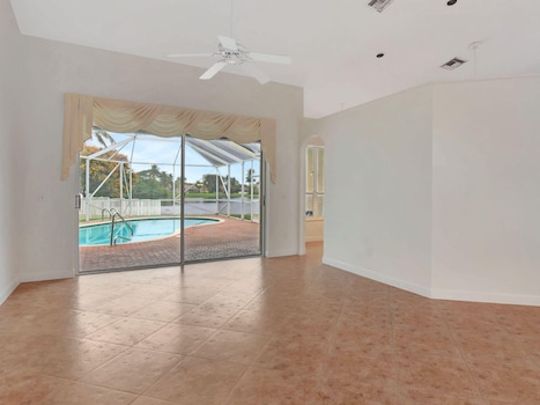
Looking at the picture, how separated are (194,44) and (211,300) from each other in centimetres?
350

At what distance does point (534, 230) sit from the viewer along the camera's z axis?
10.9 ft

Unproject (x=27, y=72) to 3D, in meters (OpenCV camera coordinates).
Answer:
(-3.12, -1.70, 4.57)

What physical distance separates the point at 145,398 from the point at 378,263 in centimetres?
328

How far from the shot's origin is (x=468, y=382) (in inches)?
80.9

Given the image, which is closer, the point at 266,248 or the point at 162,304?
the point at 162,304

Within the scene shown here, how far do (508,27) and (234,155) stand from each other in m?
5.61

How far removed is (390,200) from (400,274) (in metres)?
0.95

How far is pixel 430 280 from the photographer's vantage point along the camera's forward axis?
3716mm

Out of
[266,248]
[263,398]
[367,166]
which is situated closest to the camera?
[263,398]

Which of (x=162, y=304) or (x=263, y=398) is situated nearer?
(x=263, y=398)

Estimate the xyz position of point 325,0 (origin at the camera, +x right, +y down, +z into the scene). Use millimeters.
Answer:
(680, -2444, 3908)

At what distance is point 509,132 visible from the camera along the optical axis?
3.35 metres

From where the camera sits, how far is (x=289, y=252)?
20.6 feet

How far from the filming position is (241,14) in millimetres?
4178

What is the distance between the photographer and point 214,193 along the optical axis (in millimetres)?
8278

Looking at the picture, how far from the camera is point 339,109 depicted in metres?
8.28

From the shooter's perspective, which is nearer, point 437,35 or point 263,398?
point 263,398

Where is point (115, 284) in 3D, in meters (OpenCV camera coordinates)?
(-2.01, 1.06, 4.63)

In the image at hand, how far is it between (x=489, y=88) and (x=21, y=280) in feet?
20.2

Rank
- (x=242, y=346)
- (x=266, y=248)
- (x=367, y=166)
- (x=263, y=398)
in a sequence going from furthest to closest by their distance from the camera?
(x=266, y=248)
(x=367, y=166)
(x=242, y=346)
(x=263, y=398)

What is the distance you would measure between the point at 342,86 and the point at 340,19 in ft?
7.67

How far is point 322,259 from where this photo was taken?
580 centimetres
